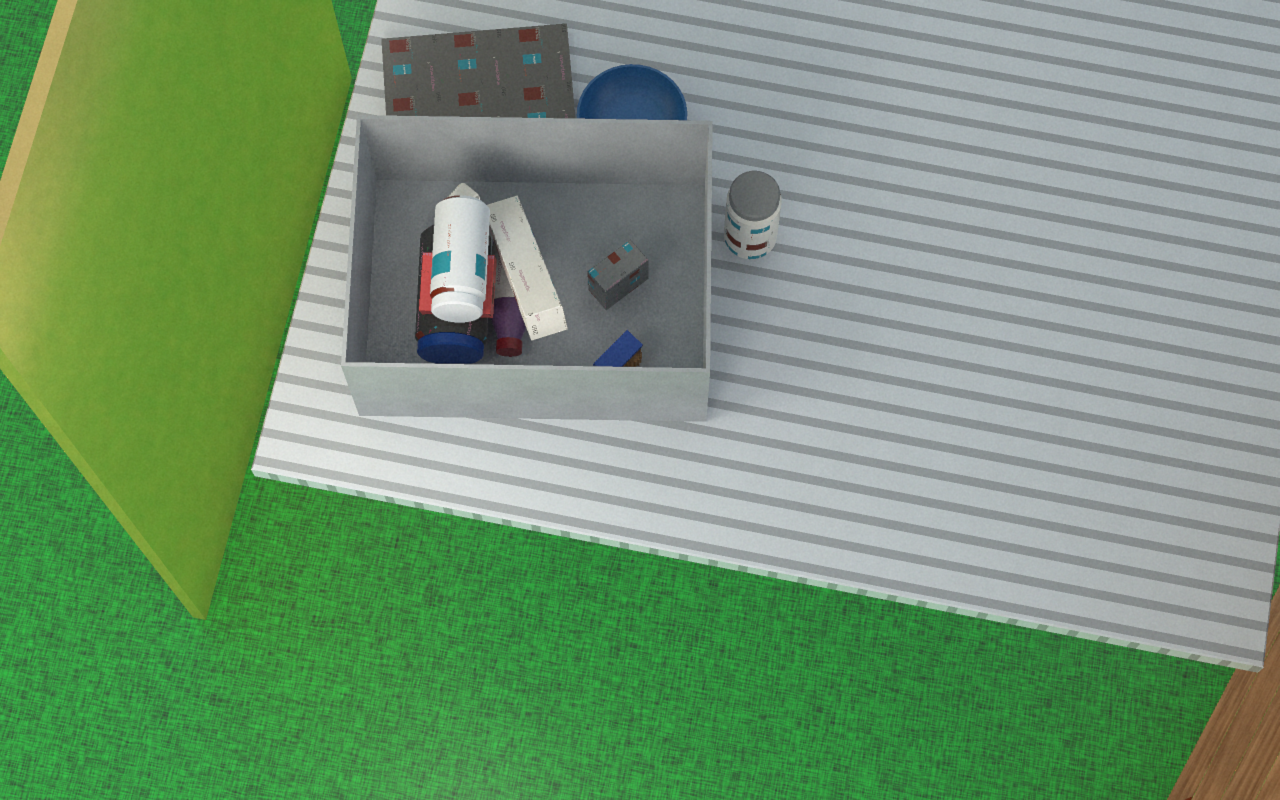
Prompt: the surface at [535, 675] further from lens than the box near [618, 274]
Write 1 for yes and 0 for no.
Response: 1

Prompt: Need depth of the surface at [577, 238] from the camera. Answer in meters. A rough figure will do.
Response: Depth: 2.8 meters.

Prompt: How far do you reckon the block near [619, 351] is from the book near [480, 74] in meters? A rough figure will do.
Response: 0.4 meters

Prompt: What's the straight distance from the jar near [459, 258] over to the box near [618, 274] in meters? A rough figure will do.
Response: roughly 0.2 meters

Prompt: What's the camera depth reading for the book near [480, 74] in meters? A rough figure will do.
Response: I'd say 2.8 meters.

